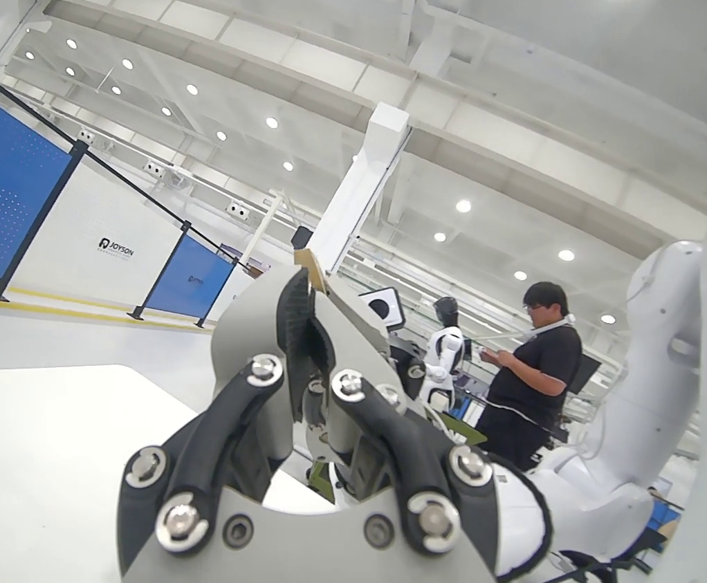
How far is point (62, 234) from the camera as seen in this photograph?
210.5 cm

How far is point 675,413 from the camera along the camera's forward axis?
1.229 ft

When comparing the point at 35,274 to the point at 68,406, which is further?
the point at 35,274

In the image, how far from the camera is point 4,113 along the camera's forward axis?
57.76 inches

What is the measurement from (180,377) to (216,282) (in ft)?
6.94

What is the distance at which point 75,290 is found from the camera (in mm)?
2427

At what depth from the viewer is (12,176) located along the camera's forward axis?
163.7cm

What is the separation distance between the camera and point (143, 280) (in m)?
3.09

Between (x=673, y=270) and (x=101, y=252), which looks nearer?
(x=673, y=270)

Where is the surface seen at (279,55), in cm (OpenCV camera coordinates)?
(-85.5, -277.2, 378.2)

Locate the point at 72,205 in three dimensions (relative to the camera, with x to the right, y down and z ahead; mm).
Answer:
(-1958, -607, 2084)

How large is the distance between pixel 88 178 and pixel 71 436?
8.175 ft

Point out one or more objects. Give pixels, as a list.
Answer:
- small brass key [315, 271]

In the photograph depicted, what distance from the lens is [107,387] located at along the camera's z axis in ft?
1.76

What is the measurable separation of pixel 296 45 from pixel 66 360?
13.165 ft

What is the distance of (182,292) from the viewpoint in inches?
147.83

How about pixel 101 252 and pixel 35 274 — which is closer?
pixel 35 274

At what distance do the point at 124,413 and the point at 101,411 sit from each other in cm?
3.8
